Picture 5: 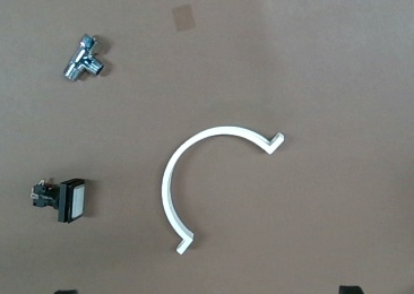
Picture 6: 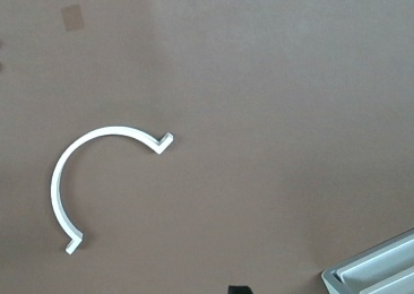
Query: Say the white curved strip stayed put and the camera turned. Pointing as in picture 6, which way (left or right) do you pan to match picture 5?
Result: left
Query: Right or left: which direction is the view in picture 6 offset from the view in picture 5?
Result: right
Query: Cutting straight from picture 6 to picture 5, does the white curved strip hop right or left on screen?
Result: right
